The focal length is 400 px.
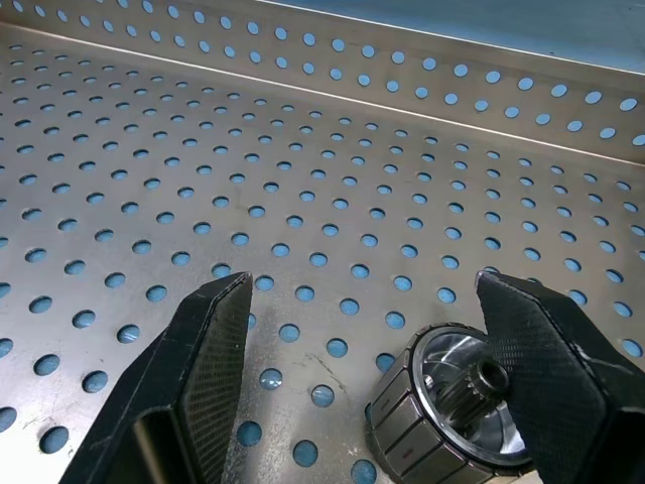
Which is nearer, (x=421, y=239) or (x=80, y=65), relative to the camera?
(x=421, y=239)

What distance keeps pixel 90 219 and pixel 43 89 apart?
0.348 feet

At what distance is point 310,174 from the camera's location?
0.563 feet

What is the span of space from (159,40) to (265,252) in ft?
0.50

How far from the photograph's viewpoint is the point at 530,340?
0.08 m

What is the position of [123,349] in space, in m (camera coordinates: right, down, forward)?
(-0.058, 0.031, 0.117)

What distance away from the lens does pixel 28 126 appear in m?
0.18

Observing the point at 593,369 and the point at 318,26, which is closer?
the point at 593,369

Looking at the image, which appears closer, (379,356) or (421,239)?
(379,356)

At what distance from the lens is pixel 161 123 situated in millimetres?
188

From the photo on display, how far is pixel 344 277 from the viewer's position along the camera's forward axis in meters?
0.14

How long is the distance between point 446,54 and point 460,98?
22 millimetres

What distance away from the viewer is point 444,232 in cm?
15.7

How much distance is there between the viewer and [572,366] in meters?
0.06

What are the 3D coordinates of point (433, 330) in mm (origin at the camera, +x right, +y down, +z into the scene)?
(28, 21, 97)

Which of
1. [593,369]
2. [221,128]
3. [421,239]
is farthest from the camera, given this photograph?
[221,128]

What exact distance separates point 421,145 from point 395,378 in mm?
126

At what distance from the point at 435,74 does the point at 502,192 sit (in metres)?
0.07

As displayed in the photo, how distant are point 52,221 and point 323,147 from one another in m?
0.11

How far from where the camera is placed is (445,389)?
0.287 ft

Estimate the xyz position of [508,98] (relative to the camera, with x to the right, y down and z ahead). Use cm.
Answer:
(9.4, -7.2, 19.5)

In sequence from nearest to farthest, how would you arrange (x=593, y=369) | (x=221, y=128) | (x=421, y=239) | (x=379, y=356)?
(x=593, y=369) → (x=379, y=356) → (x=421, y=239) → (x=221, y=128)

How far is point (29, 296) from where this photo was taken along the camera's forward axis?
12.6 cm
